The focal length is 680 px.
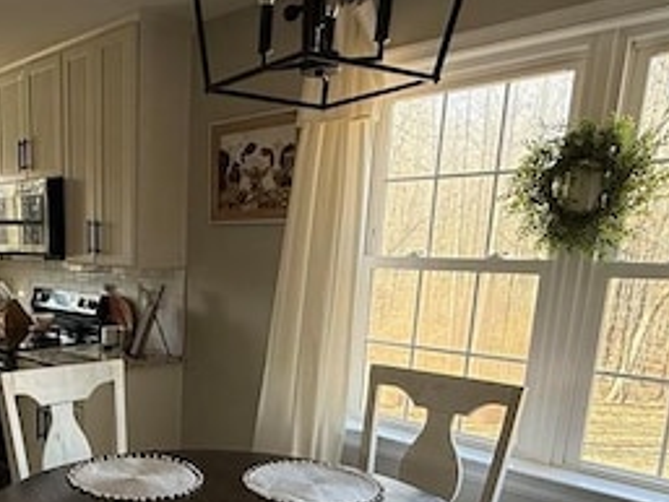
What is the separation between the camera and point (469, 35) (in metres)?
2.72

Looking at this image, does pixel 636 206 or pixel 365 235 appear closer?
pixel 636 206

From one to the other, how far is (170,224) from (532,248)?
5.48 feet

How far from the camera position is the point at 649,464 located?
2.40 metres

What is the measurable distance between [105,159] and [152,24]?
650 millimetres

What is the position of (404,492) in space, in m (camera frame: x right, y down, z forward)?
(0.18, 0.65, 1.84)

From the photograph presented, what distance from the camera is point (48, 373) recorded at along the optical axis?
204cm

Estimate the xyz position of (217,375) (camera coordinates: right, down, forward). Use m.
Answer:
(-0.59, 0.62, 3.34)

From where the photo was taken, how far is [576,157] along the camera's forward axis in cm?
240

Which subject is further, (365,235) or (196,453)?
(365,235)

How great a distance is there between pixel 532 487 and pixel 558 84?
4.40 ft

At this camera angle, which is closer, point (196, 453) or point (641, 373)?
point (196, 453)

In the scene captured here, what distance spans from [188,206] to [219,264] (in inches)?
14.5

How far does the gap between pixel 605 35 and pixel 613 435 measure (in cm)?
125

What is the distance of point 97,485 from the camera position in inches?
62.7

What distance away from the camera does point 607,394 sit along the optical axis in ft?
8.15

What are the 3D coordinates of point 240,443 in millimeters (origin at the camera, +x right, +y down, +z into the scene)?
(-456, 945, 3243)

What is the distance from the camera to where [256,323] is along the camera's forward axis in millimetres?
3207

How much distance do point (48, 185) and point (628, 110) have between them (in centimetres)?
261

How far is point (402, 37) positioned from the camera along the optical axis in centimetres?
287

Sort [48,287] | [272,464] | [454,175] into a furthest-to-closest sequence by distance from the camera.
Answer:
1. [48,287]
2. [454,175]
3. [272,464]

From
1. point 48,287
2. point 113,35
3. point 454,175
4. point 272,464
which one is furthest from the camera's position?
point 48,287

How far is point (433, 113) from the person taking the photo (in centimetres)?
294
